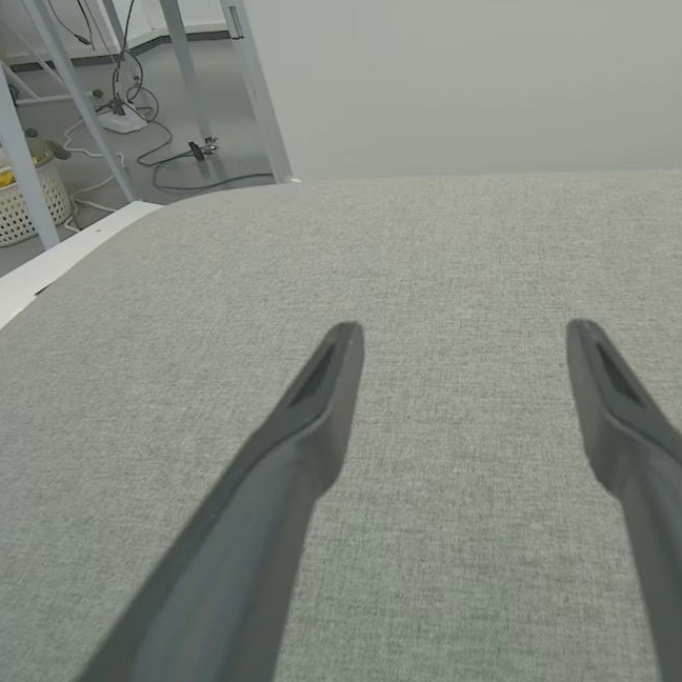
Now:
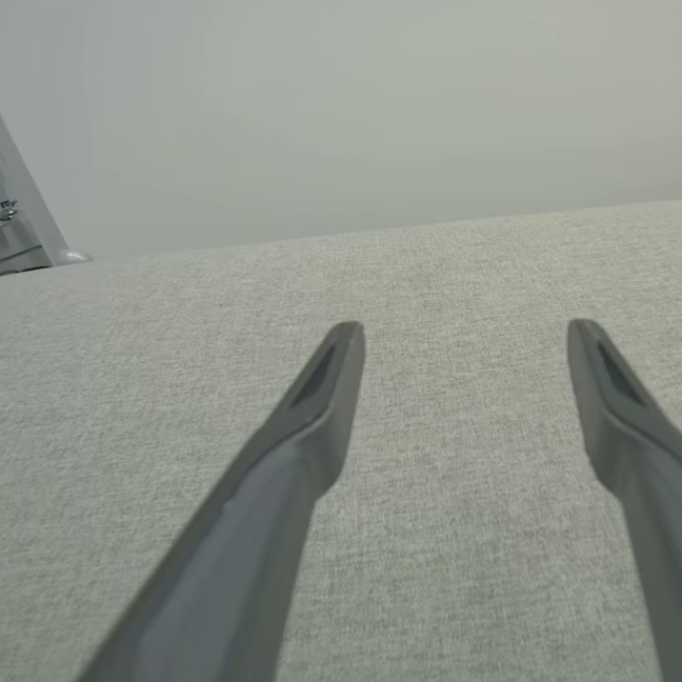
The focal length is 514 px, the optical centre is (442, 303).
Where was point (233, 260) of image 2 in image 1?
[466, 182]
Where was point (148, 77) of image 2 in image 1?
[381, 28]
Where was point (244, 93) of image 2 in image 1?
[459, 45]
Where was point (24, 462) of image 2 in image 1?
[355, 297]
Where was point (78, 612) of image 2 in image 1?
[420, 382]
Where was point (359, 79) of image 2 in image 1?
[563, 35]
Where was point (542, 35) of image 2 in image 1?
out of view
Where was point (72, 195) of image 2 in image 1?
[302, 128]
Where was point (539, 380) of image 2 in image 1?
out of view
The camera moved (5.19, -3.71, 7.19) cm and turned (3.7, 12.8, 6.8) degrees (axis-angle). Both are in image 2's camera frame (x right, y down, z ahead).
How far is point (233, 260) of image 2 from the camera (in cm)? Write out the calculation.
Same point in image 1: (466, 182)
Lens distortion: small
Without the rotation = (466, 182) rotated by (-3.7, -12.8, -6.8) degrees = (338, 220)
Shift in x = 338 - 233 = 105 px
Pixels from centre = 338 - 442 = -104 px
Depth = (focal length * move right - pixels from centre * move ahead) / shift = (514 * 5.19 - (-104) * 7.19) / 105 = (2667.66 - (-747.76)) / 105 = 3415.42 / 105 = 32.5 cm
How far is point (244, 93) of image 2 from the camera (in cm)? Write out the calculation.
Same point in image 1: (459, 45)
Lens distortion: small
Without the rotation = (459, 45) rotated by (-3.7, -12.8, -6.8) degrees = (316, 86)
Shift in x = 316 - 244 = 72 px
Pixels from centre = 316 - 442 = -126 px
Depth = (focal length * move right - pixels from centre * move ahead) / shift = (514 * 5.19 - (-126) * 7.19) / 72 = (2667.66 - (-905.94)) / 72 = 3573.6 / 72 = 49.6 cm
